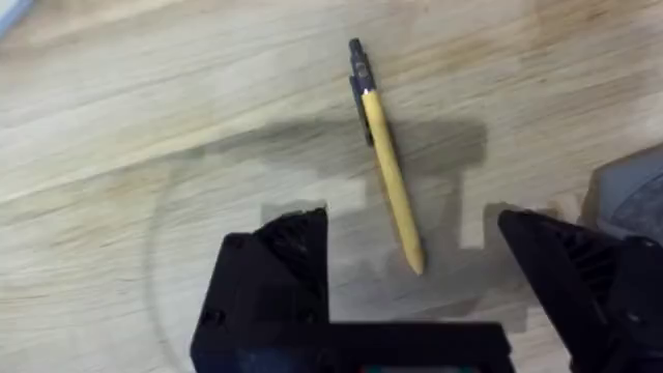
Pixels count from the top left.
Relative to the camera, pixel (x=64, y=46) sits at a depth of 24.4 centimetres.
The z-distance from the camera to pixel (x=101, y=335) is 24.4 centimetres.
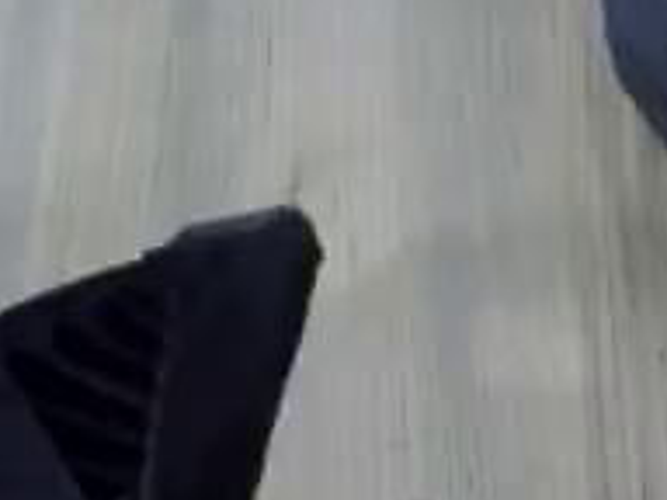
Relative to the camera, pixel (x=224, y=192) sits at a depth of 36.5 centimetres.
The z-distance from the camera to pixel (x=422, y=126) is 36.1 centimetres.
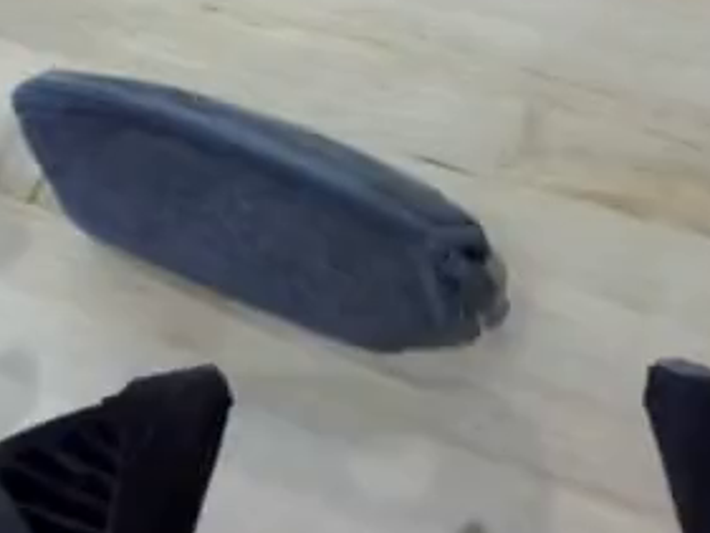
Relative to the camera, pixel (x=463, y=13) sits at a depth of 50.8 centimetres.
The z-distance from the camera to pixel (x=456, y=223) is 38.8 centimetres.
